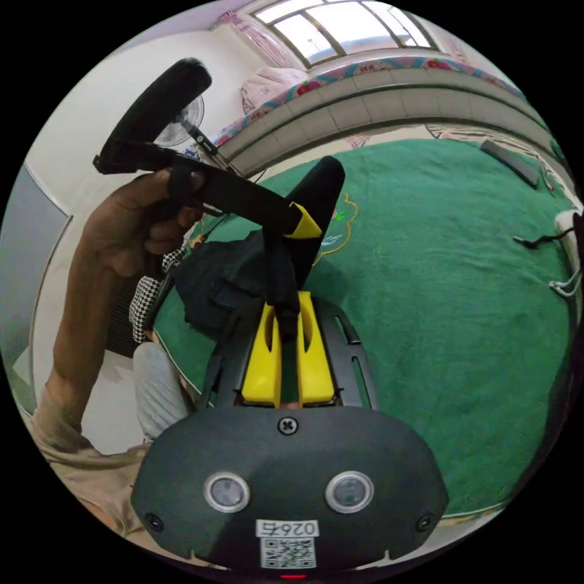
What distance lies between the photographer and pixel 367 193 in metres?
0.295

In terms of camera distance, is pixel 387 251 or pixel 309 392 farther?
pixel 387 251

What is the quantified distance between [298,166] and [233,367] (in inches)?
26.67

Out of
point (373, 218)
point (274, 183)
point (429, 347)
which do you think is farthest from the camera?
point (274, 183)

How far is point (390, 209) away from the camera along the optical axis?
24.7cm

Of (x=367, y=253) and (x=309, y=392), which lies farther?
(x=367, y=253)

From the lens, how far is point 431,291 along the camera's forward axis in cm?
16.5

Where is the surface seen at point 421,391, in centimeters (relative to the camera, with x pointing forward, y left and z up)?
(13.1, -13.2, -9.8)

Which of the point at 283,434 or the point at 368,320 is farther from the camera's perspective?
the point at 368,320

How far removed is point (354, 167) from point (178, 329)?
687 millimetres

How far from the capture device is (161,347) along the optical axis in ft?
1.526

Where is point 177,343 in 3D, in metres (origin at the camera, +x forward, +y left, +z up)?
(0.429, 0.344, -0.140)

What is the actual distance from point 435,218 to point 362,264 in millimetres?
147

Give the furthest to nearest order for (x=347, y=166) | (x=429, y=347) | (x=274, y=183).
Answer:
1. (x=274, y=183)
2. (x=347, y=166)
3. (x=429, y=347)

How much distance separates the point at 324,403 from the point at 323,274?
0.748ft

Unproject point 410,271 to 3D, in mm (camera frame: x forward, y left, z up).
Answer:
(190, -153, 32)

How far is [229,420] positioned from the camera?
0.045 metres

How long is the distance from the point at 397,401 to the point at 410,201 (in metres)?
0.305

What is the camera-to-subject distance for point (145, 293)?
0.611m

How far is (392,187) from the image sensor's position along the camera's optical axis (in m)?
0.265

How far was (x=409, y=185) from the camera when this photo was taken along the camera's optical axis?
0.245 meters

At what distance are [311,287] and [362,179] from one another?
0.942ft

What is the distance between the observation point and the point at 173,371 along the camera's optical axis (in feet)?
1.347
